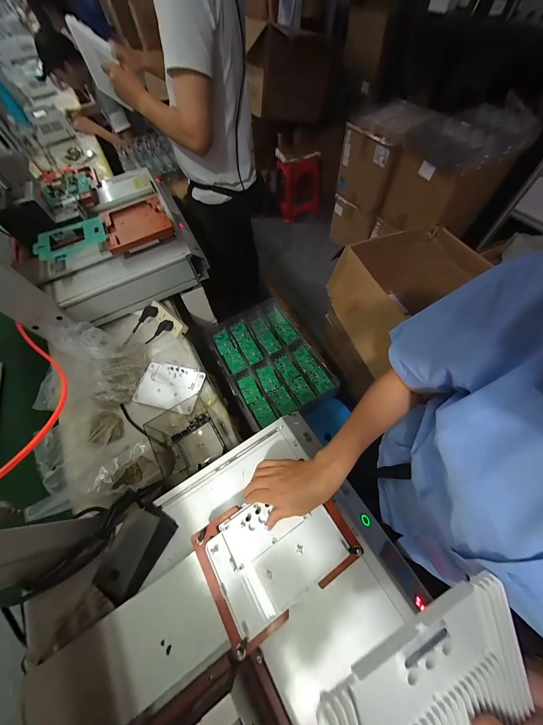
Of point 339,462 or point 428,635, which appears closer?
point 428,635

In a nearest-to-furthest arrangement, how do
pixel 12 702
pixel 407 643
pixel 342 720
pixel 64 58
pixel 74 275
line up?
pixel 342 720 → pixel 407 643 → pixel 12 702 → pixel 74 275 → pixel 64 58

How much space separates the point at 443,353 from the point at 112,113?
80.11 inches

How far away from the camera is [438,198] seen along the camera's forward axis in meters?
1.142

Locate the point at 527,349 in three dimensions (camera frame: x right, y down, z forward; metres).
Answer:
(0.196, -0.010, 0.184)

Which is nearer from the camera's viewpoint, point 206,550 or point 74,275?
point 206,550

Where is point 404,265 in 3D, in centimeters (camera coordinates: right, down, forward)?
(56.9, -41.3, 103.6)

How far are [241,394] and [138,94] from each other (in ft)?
3.086

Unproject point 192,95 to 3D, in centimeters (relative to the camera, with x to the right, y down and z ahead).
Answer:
(-19.0, -64.2, 58.2)

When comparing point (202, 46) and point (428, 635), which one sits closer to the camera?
point (428, 635)

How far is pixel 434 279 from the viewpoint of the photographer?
1.063 m

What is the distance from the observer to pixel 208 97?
61.2 centimetres

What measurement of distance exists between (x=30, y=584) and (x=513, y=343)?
0.689 m

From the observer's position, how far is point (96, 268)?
0.749m

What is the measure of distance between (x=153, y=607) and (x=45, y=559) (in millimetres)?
176

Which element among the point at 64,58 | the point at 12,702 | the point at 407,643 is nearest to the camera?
the point at 407,643

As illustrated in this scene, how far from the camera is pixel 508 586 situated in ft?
0.678

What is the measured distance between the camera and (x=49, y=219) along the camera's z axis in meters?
0.721

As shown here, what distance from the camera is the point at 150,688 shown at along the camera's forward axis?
1.088ft

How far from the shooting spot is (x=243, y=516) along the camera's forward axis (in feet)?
1.274

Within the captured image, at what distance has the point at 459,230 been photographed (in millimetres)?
1357

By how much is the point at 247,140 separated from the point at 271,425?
3.047 ft

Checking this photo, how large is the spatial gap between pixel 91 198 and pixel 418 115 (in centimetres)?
137.1
